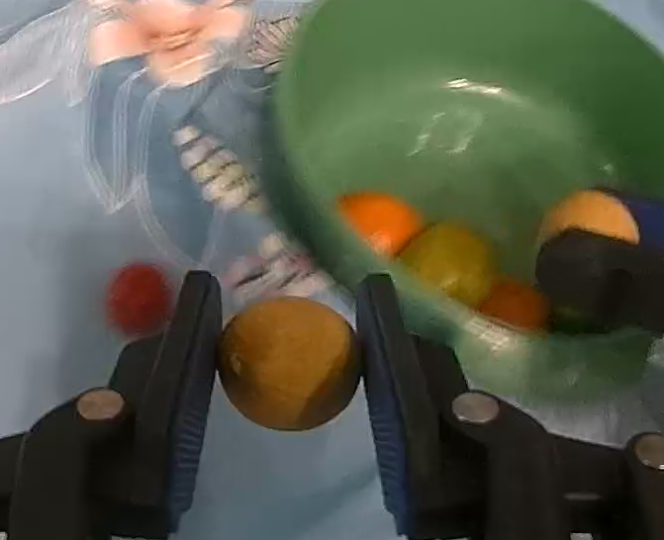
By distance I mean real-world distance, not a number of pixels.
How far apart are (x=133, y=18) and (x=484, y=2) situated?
0.609 ft

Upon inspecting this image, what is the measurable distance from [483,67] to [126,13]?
195 millimetres

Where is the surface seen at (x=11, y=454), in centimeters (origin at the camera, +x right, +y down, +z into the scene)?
(-4.4, 2.8, 7.4)

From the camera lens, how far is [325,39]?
0.24 metres

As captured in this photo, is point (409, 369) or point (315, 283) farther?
point (315, 283)

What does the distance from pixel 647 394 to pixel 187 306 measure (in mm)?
232

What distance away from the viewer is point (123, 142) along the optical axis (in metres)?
0.26

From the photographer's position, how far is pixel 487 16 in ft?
0.95

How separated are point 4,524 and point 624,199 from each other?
0.502 feet

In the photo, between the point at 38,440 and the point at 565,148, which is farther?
the point at 565,148

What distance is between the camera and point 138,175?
10.25 inches

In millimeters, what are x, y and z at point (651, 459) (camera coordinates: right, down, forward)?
(42, 27, 71)

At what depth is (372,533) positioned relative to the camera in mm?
182

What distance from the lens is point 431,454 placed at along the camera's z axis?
0.259 ft

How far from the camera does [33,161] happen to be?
256mm

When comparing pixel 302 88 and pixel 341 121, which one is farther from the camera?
pixel 341 121

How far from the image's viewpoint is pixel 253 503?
0.677ft

